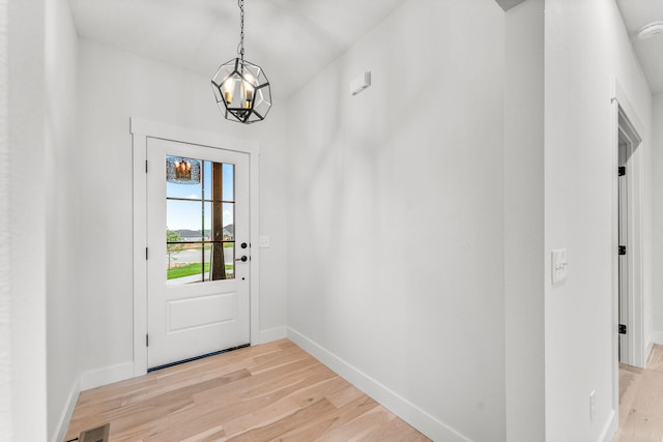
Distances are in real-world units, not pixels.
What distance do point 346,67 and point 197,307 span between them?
2.57 meters

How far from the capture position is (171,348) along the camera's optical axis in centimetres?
275

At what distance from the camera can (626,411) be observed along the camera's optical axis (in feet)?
6.71

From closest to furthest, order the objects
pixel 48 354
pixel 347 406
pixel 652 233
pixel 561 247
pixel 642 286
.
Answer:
pixel 561 247, pixel 48 354, pixel 347 406, pixel 642 286, pixel 652 233

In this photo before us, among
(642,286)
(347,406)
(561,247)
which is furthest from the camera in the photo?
(642,286)

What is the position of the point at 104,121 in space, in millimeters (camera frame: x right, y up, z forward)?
(-1870, 818, 2482)

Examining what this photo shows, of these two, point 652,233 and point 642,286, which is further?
point 652,233

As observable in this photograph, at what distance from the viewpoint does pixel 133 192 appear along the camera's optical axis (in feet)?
8.52

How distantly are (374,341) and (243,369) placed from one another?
1.24 m

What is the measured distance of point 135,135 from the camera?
2598mm

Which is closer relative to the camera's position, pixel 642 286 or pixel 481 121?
pixel 481 121

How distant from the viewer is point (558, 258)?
1067 millimetres

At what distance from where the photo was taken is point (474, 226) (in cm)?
161

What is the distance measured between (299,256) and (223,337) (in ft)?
3.64

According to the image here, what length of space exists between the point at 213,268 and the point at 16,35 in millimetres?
2895

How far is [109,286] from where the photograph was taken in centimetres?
249

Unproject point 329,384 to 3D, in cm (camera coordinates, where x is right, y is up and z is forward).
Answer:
(-1, -131, 242)

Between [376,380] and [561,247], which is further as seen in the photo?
[376,380]

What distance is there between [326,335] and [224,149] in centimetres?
207

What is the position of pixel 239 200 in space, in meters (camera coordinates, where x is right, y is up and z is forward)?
(-0.95, 0.21, 3.12)

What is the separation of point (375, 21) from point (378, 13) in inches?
3.0

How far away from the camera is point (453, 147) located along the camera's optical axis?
171 cm

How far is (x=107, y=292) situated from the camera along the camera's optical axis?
8.14 ft
